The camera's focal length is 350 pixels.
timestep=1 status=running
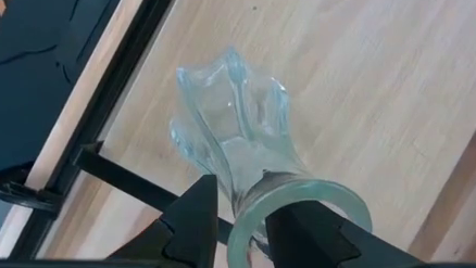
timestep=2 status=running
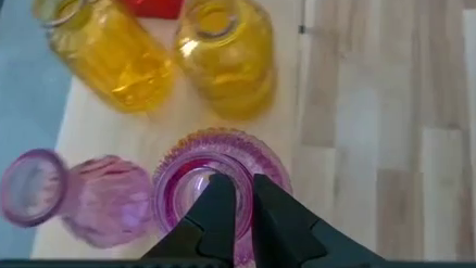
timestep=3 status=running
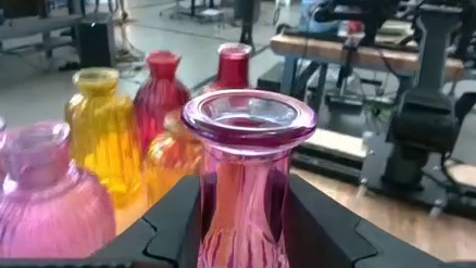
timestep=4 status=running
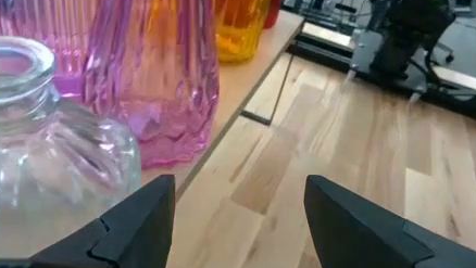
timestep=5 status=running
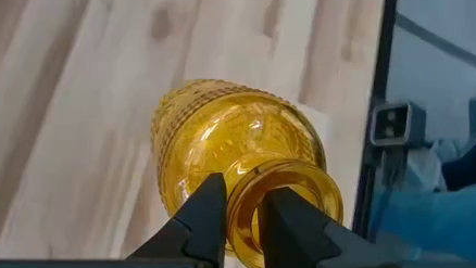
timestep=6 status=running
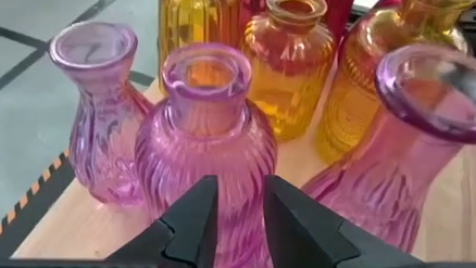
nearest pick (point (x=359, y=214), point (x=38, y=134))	point (x=359, y=214)
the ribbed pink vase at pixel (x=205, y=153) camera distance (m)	0.125
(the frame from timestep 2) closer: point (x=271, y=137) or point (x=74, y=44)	point (x=74, y=44)
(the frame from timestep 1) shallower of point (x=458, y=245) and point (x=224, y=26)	point (x=224, y=26)
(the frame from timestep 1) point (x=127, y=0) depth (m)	0.344
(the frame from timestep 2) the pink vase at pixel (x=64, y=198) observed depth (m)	0.183
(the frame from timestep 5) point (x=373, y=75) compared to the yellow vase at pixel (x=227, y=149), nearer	yellow vase at pixel (x=227, y=149)
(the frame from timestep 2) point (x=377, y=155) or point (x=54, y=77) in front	point (x=377, y=155)
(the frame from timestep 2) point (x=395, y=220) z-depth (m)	0.367
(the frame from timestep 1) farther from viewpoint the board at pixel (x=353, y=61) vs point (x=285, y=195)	board at pixel (x=353, y=61)
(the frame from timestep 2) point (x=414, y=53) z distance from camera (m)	0.411
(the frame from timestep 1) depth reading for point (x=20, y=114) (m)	1.129
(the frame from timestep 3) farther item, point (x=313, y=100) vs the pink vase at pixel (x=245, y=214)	point (x=313, y=100)
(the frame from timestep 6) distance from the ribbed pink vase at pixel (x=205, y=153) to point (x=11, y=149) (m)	1.653
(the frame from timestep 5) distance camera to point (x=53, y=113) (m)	0.271
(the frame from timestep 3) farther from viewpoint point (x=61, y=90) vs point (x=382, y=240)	point (x=61, y=90)
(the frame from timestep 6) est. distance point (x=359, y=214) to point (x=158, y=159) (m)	0.074
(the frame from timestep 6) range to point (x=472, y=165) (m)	0.450
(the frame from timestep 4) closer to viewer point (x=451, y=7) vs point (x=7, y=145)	point (x=7, y=145)
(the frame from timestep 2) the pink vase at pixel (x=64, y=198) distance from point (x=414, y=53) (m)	0.392
